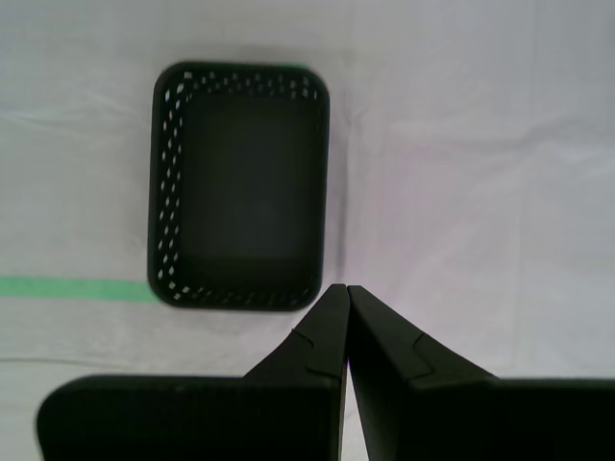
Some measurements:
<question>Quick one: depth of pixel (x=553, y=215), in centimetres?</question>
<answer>about 35 centimetres</answer>
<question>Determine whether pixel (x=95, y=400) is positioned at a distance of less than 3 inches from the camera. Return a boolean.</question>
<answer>true</answer>
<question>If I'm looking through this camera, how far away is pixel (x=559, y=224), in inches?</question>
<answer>about 14 inches</answer>
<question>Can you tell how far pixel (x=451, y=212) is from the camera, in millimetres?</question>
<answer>about 346 millimetres</answer>
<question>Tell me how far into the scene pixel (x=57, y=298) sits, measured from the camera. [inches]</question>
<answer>about 13 inches</answer>
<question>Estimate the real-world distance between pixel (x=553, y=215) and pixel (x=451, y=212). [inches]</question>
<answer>about 4 inches</answer>
